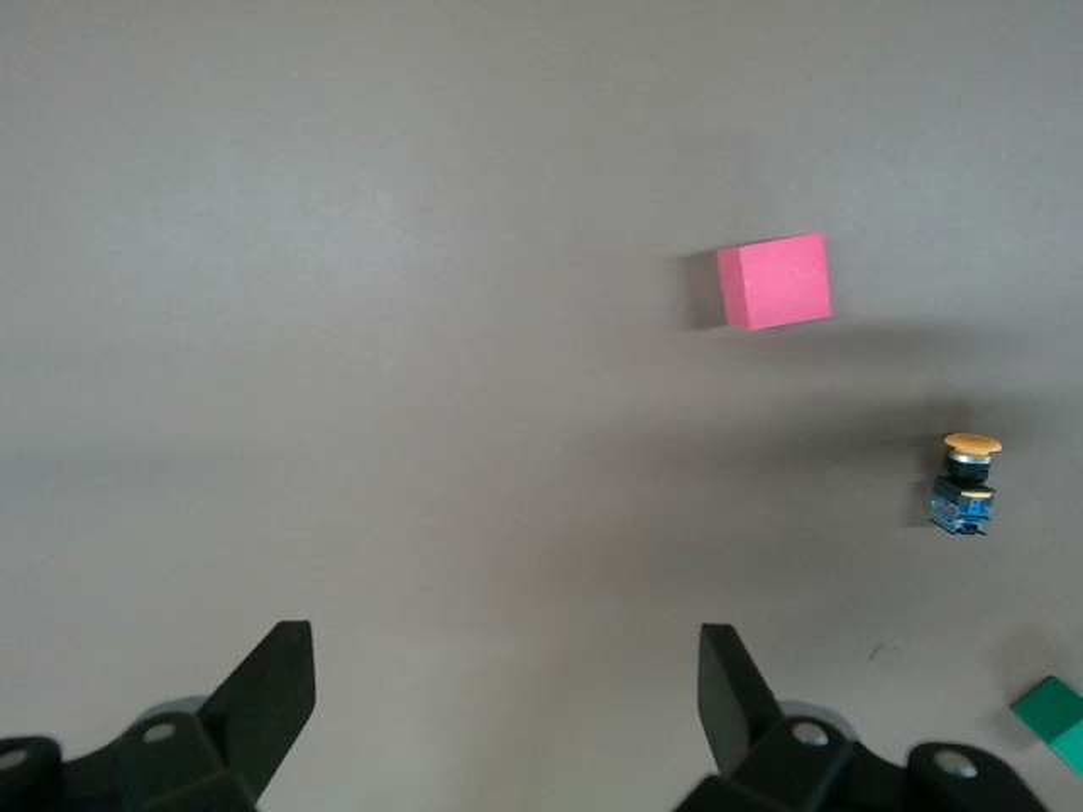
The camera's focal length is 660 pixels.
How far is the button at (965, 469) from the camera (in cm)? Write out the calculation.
Real size ≈ 8.0 cm
Edge pixels: (957, 533), (970, 434)
Apparent size = √((970 − 957)² + (533 − 434)²) = 100 px
Distance = focal length × real size ÷ apparent size = 660 × 8.0 ÷ 100 = 52.8 cm
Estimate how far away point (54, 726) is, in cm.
59.8
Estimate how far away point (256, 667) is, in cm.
12.5
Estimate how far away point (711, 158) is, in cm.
49.5
